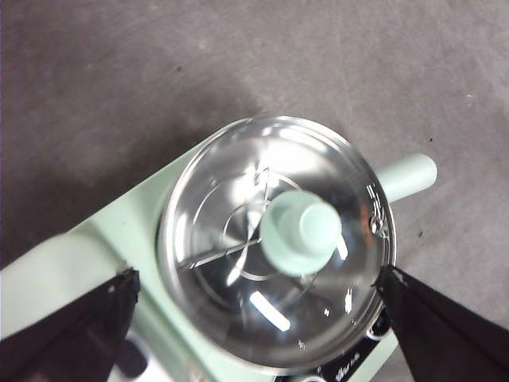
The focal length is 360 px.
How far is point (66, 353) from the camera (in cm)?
8.5
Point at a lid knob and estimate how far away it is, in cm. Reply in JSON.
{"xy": [302, 237], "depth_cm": 18.8}
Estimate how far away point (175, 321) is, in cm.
28.0
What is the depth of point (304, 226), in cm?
18.9
